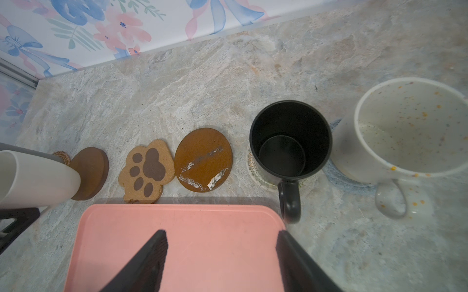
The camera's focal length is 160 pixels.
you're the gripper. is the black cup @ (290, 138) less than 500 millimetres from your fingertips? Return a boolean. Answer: true
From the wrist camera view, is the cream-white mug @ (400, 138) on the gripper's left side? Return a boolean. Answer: false
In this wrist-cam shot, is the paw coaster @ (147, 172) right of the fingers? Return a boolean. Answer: false
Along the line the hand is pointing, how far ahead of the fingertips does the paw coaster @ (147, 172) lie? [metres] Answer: 0.210 metres
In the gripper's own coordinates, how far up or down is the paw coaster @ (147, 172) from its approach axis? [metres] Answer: down: 0.105 metres
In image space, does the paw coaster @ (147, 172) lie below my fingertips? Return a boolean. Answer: false
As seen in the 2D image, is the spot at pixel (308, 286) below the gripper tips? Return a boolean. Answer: true
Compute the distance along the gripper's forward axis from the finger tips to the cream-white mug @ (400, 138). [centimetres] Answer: 13.4 centimetres
